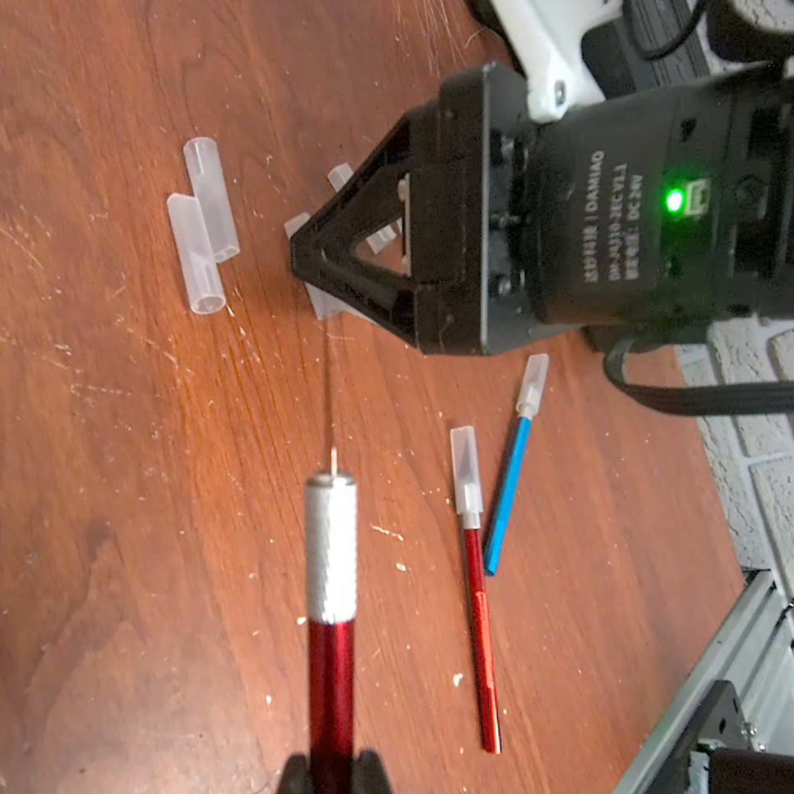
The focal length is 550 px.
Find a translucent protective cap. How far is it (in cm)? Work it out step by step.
Pixel: (204, 287)
Endpoints: (179, 194), (211, 312)
Size in pixels = √((211 - 179)² + (312 - 194)²) = 122 px
Actual size ≈ 4.3 cm
Depth = focal length × actual size / size in pixels = 550 × 4.3 / 122 = 19.4 cm
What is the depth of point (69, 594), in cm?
15.8
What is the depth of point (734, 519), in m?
0.585
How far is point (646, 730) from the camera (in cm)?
35.6
